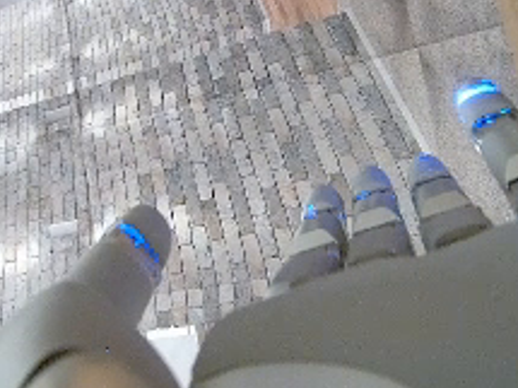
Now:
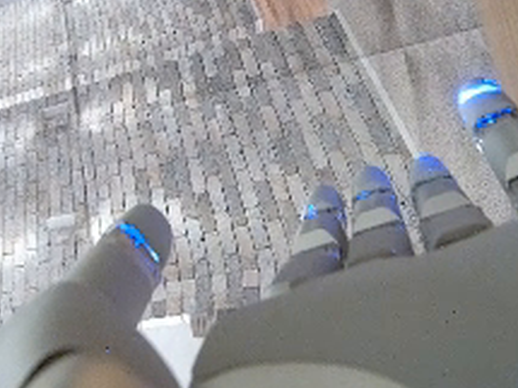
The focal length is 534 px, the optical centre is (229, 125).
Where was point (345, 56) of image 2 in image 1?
[357, 57]
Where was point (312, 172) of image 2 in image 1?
[321, 177]
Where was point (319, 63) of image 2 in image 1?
[329, 64]
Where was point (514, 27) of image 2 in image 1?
out of view
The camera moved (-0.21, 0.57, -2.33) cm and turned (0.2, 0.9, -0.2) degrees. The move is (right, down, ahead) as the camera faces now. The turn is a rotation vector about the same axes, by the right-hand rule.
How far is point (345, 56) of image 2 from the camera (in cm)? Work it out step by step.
Same point in image 1: (357, 57)
Lens distortion: small, but non-square pixels can throw off triangulation
Depth ≈ 58.0 cm
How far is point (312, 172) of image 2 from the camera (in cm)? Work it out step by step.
Same point in image 1: (321, 177)
Lens distortion: small
With the camera's turn undone = (321, 177) rotated by (-0.2, -0.9, 0.2) degrees = (312, 179)
Shift in y = 179 - 172 = 7 px, too small to triangulate
Depth ≈ 58.5 cm
